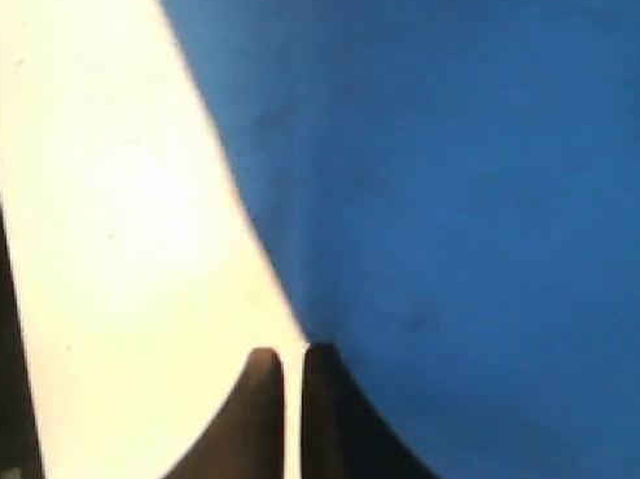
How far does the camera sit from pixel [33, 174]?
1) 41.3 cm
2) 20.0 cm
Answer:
2) 20.0 cm
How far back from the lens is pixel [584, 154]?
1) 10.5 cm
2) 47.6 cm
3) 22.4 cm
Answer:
1) 10.5 cm
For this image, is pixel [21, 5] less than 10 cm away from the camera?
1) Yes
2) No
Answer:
2) No
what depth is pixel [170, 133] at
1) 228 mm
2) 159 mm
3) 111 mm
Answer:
2) 159 mm
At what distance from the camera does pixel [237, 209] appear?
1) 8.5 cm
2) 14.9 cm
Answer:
2) 14.9 cm
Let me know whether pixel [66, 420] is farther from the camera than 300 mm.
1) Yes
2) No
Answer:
2) No
